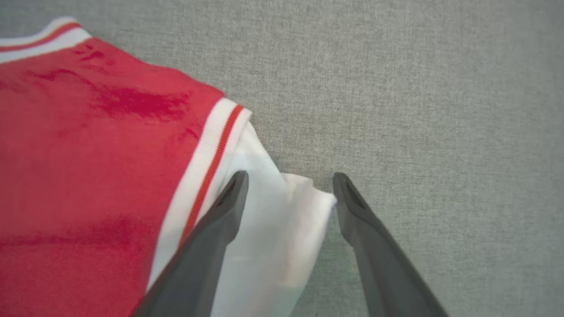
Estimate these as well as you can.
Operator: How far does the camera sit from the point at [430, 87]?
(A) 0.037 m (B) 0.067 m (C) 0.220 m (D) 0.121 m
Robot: D
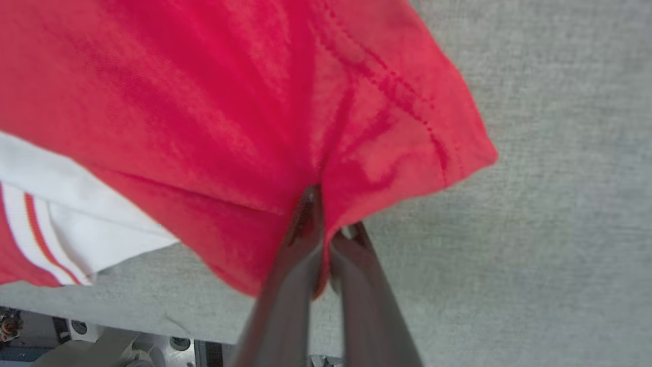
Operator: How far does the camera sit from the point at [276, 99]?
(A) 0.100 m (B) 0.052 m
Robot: A
